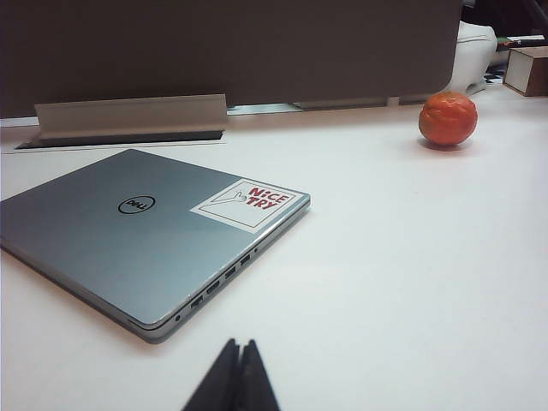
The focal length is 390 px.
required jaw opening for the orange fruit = 7.4 cm
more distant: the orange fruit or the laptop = the orange fruit
